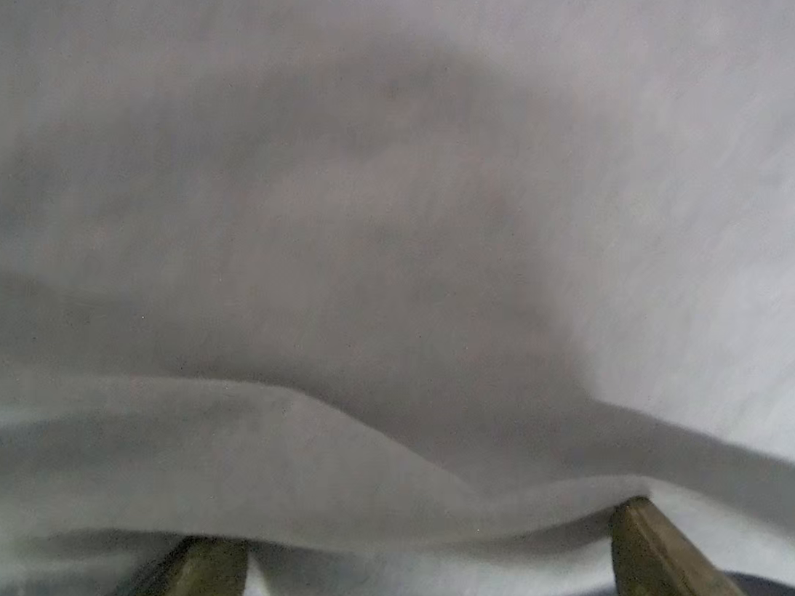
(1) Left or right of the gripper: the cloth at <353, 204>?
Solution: That's left.
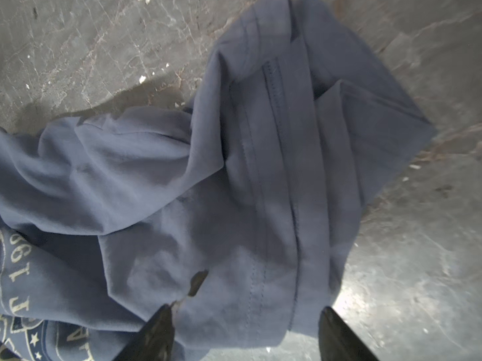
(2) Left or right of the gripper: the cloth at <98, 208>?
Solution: That's left.
